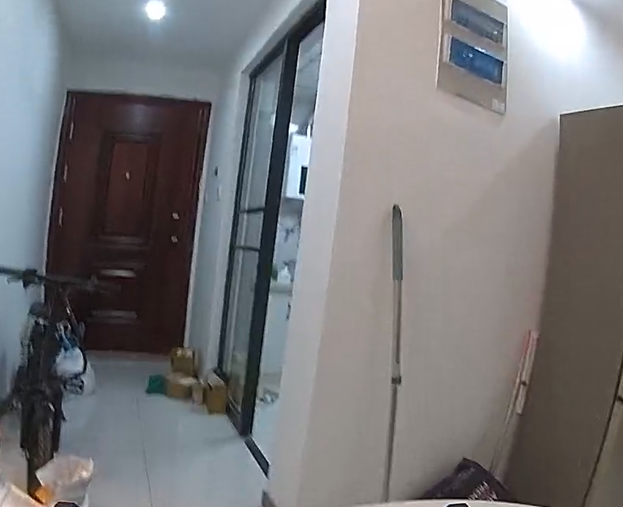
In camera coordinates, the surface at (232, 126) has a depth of 331.1cm.
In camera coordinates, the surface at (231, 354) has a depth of 282.5cm.
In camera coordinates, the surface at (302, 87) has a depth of 249.4cm.
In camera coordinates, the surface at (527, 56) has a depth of 176.1cm.
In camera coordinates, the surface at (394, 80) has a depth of 154.5cm.
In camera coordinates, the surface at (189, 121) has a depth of 391.1cm.
